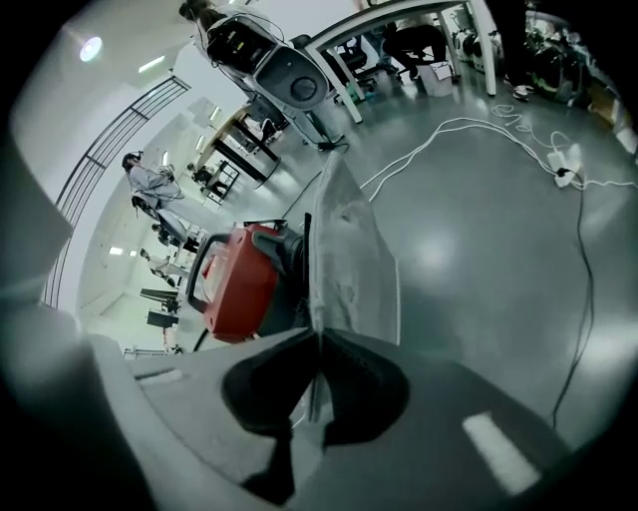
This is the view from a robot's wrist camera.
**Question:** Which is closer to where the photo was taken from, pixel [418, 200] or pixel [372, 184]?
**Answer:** Pixel [418, 200]

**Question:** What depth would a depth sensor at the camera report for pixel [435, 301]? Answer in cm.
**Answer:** ~35.9 cm

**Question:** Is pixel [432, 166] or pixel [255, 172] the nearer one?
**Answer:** Pixel [432, 166]

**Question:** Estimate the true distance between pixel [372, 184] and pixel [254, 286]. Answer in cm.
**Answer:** ~70.1 cm

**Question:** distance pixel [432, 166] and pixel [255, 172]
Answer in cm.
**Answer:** ~179.2 cm

